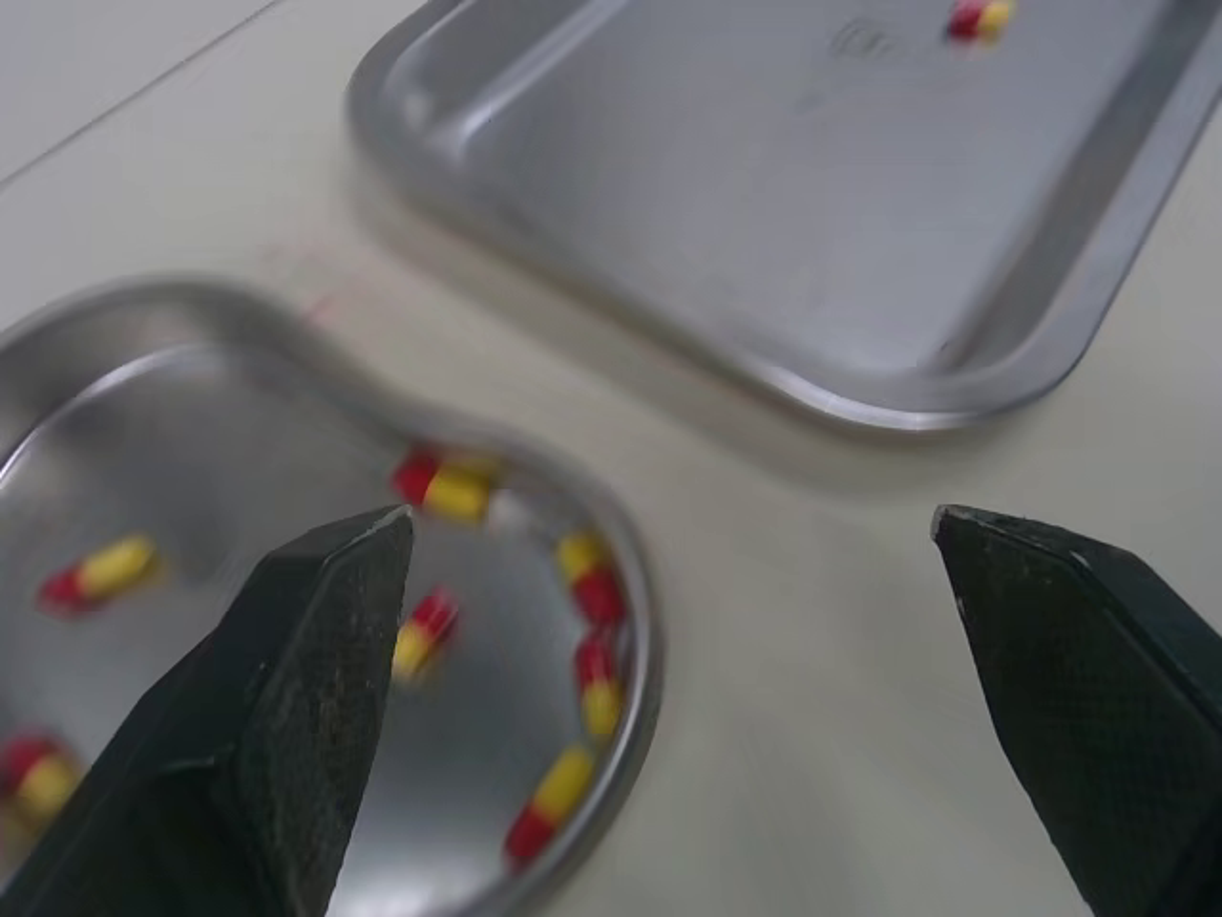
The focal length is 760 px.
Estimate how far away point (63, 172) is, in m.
0.247
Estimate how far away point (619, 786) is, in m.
0.142
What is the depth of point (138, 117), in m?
0.260
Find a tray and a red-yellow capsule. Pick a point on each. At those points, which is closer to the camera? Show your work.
Tray: at (825, 153), depth ≈ 23.4 cm
Red-yellow capsule: at (562, 791), depth ≈ 14.0 cm
Compare the depths: 14.0 < 23.4
Answer: red-yellow capsule
